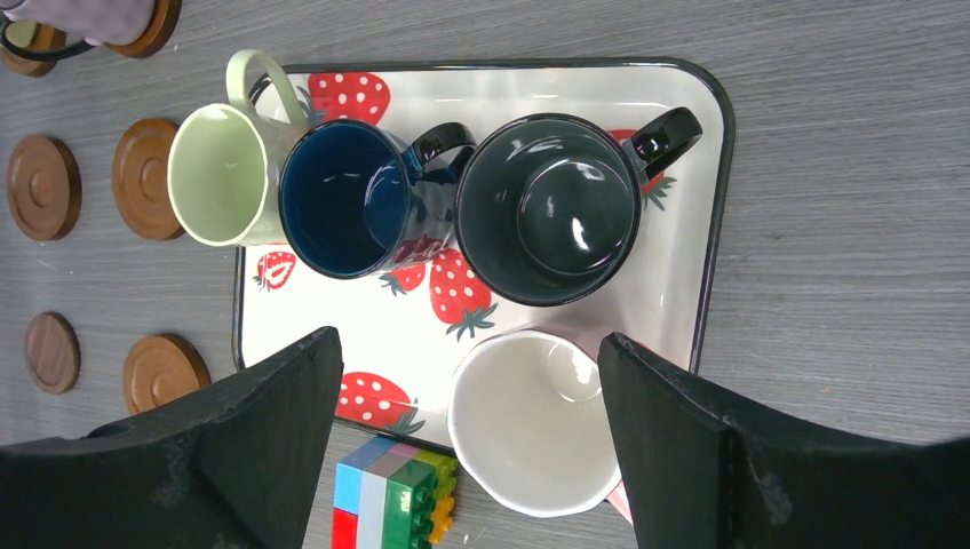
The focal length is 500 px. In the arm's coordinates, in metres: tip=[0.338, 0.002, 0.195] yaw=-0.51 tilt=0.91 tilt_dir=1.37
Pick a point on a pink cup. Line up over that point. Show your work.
Pink cup: pixel (532, 429)
Spot straight below the gripper: (541, 314)
Offset right in the image ~ -0.008 m
Offset up in the image ~ -0.061 m
Image right, in the arm's axes = (cos(yaw), sin(yaw)) = (cos(-0.51), sin(-0.51)) = (0.873, -0.488)
Image up, in the arm's axes = (-sin(yaw), cos(yaw)) = (0.488, 0.873)
Move = offset right * image right + offset up * image up = -0.008 * (0.873, -0.488) + (-0.061) * (0.488, 0.873) = (-0.037, -0.049) m
Target = tip + move = (0.338, 0.002) + (-0.037, -0.049) = (0.301, -0.047) m
Length of the move = sqrt((-0.037)**2 + (-0.049)**2) = 0.061 m
Lined up before moving (within 0.02 m)? 0.061 >= 0.02, so no
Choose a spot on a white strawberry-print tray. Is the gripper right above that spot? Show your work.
White strawberry-print tray: pixel (715, 229)
Spot straight below the gripper: (541, 314)
Offset right in the image ~ 0.080 m
Offset up in the image ~ 0.043 m
Image right, in the arm's axes = (cos(yaw), sin(yaw)) = (cos(-0.51), sin(-0.51)) = (0.873, -0.488)
Image up, in the arm's axes = (-sin(yaw), cos(yaw)) = (0.488, 0.873)
Move = offset right * image right + offset up * image up = 0.080 * (0.873, -0.488) + 0.043 * (0.488, 0.873) = (0.091, -0.002) m
Target = tip + move = (0.338, 0.002) + (0.091, -0.002) = (0.429, 0.000) m
Length of the move = sqrt(0.091**2 + (-0.002)**2) = 0.091 m
Lined up (within 0.02 m)? 0.091 >= 0.02, so no
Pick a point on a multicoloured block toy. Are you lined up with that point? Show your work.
Multicoloured block toy: pixel (395, 498)
Spot straight below the gripper: (541, 314)
Offset right in the image ~ -0.102 m
Offset up in the image ~ -0.122 m
Image right, in the arm's axes = (cos(yaw), sin(yaw)) = (cos(-0.51), sin(-0.51)) = (0.873, -0.488)
Image up, in the arm's axes = (-sin(yaw), cos(yaw)) = (0.488, 0.873)
Move = offset right * image right + offset up * image up = -0.102 * (0.873, -0.488) + (-0.122) * (0.488, 0.873) = (-0.149, -0.057) m
Target = tip + move = (0.338, 0.002) + (-0.149, -0.057) = (0.189, -0.055) m
Length of the move = sqrt((-0.149)**2 + (-0.057)**2) = 0.160 m
Lined up (within 0.02 m)? 0.160 >= 0.02, so no
